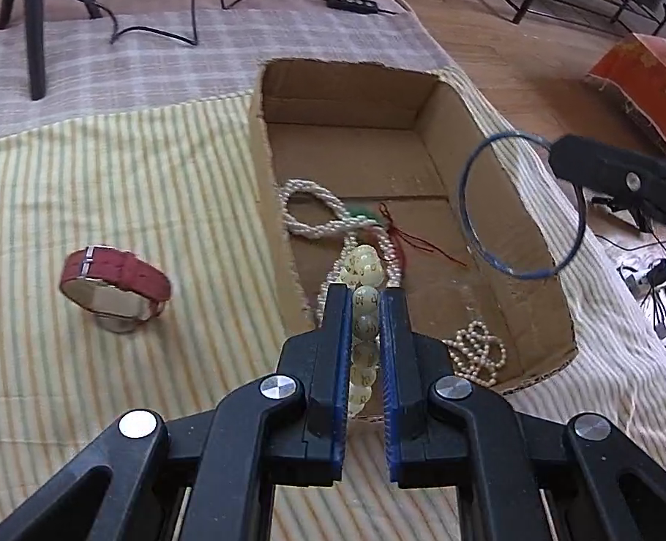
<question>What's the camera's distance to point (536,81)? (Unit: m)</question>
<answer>Close to 1.28 meters.</answer>
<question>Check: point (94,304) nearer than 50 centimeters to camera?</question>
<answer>Yes.</answer>
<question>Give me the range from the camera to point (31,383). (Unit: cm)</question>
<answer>Close to 21 centimeters.</answer>
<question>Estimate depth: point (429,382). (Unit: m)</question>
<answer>About 0.09 meters from the camera.</answer>
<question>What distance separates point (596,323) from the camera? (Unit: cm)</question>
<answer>35 centimeters from the camera.</answer>
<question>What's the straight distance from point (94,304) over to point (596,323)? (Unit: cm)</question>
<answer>Estimated: 39 centimeters.</answer>
